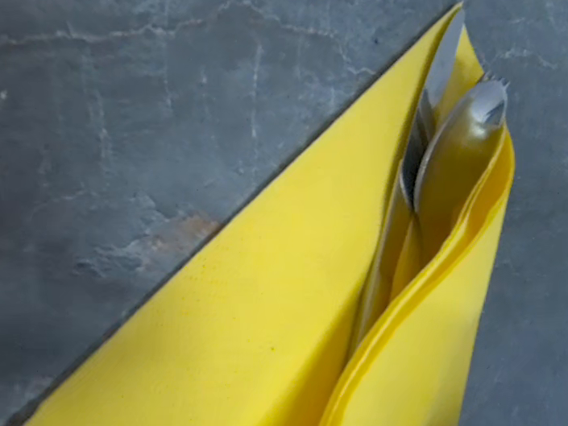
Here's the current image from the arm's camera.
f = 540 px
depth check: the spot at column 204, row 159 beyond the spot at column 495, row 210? no
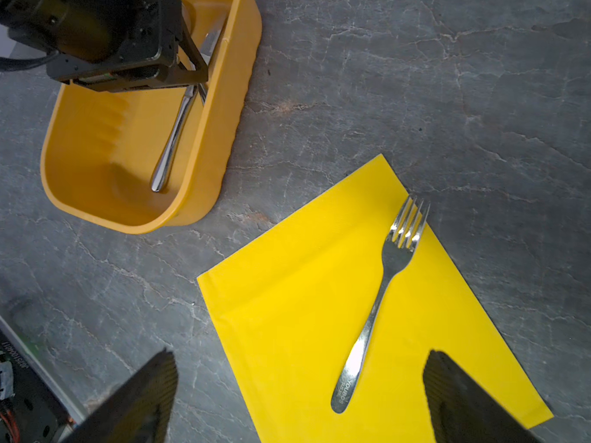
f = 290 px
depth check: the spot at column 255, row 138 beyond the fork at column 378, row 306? yes
